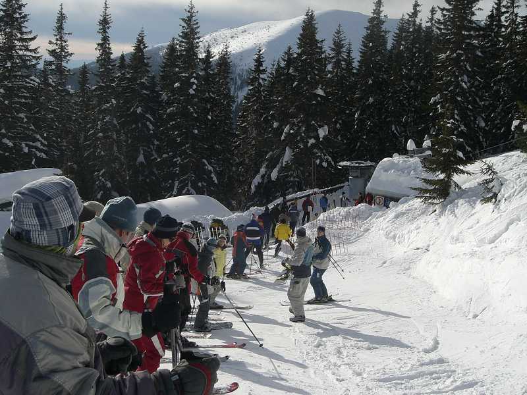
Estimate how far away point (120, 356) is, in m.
2.135
